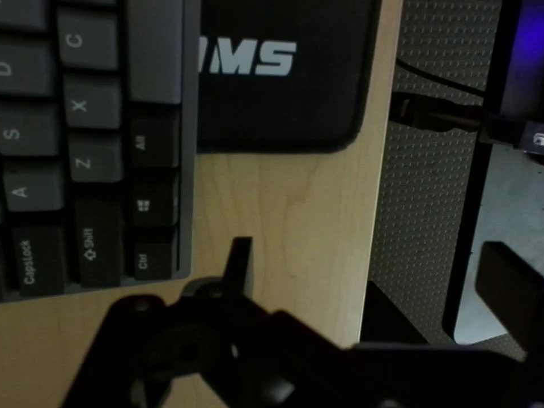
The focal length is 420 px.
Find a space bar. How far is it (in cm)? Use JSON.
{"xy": [154, 17], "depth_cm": 13.1}
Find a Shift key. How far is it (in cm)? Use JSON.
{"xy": [100, 227], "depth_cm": 15.0}
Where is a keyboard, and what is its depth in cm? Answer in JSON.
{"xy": [64, 77], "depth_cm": 12.9}
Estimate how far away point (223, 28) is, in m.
0.16
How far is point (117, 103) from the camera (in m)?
0.14
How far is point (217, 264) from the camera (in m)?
0.21
